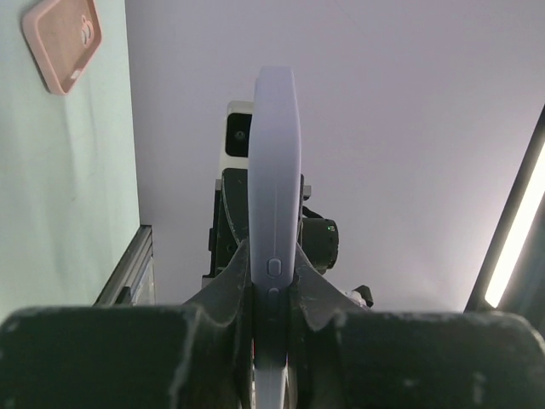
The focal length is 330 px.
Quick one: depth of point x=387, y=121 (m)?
~0.757m
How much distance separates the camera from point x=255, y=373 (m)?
~0.108m
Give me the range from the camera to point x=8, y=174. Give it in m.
~0.272m
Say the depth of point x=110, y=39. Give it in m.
~0.486m
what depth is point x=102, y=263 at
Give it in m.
~0.496m
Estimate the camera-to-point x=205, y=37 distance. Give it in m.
~0.640m
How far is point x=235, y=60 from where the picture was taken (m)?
~0.664m
